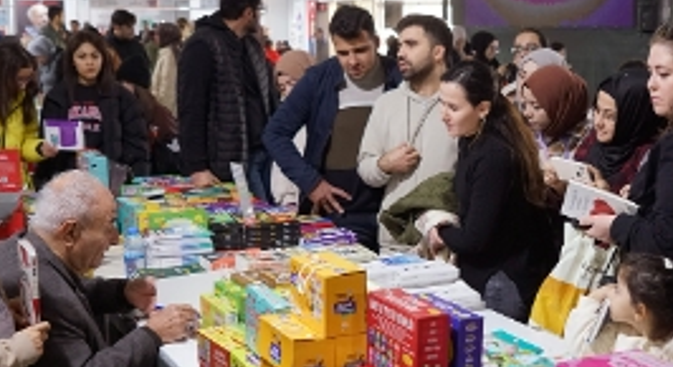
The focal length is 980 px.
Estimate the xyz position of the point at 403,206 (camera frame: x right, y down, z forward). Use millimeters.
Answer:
(260, 87, 3759)

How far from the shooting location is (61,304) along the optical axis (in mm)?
2657

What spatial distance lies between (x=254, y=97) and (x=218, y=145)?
1.04 feet

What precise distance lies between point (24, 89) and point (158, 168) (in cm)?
198

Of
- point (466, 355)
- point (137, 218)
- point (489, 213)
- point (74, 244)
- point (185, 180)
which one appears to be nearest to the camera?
point (466, 355)

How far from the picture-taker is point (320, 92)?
438 cm

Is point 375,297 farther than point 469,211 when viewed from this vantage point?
No

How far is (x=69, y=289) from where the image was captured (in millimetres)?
2691

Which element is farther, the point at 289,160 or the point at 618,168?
the point at 289,160

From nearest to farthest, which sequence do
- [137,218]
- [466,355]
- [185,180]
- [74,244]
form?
1. [466,355]
2. [74,244]
3. [137,218]
4. [185,180]

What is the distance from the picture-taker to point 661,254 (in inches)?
101

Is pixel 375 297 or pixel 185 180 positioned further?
pixel 185 180

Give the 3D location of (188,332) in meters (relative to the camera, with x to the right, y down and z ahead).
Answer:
(-0.43, 0.45, 3.02)

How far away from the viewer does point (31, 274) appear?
93.6 inches

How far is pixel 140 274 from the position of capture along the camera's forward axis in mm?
3664

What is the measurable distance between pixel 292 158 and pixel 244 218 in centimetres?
56

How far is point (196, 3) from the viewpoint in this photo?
72.3ft

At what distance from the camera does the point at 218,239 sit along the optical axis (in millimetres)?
3821

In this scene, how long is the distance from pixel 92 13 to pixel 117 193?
14821 mm

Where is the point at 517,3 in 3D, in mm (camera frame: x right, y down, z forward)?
(2355, -2343, 12589)

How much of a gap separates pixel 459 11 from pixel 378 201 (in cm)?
990

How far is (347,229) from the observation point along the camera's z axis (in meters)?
4.15

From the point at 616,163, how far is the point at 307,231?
125 cm
